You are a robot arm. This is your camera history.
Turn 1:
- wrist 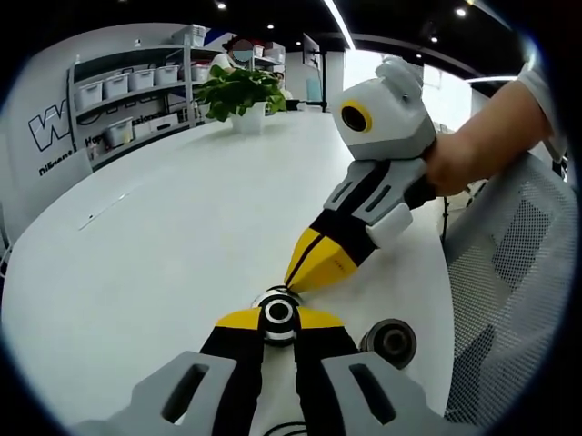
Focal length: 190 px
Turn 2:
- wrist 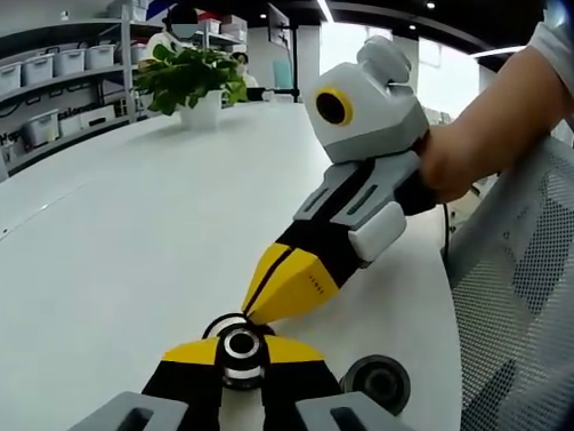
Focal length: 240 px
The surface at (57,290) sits 13.6 centimetres from the camera.
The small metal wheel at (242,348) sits 11.8 centimetres from the camera.
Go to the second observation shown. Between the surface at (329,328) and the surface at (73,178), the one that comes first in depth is the surface at (329,328).
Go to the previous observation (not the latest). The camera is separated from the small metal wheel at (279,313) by 12.5 centimetres.
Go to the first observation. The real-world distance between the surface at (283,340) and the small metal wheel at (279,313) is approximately 2.0 centimetres.
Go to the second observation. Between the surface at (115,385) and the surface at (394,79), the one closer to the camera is the surface at (115,385).
